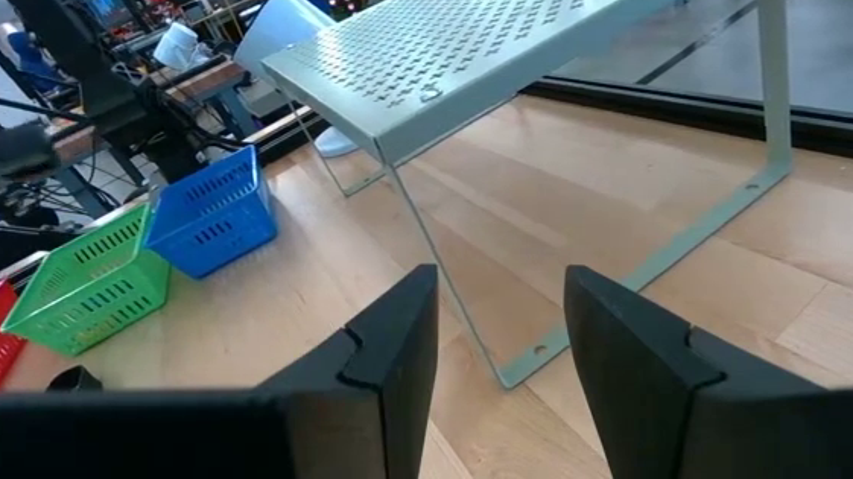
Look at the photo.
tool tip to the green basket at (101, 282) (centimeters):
44.3
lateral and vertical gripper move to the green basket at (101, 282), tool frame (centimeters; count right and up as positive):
[-31.7, -15.4]
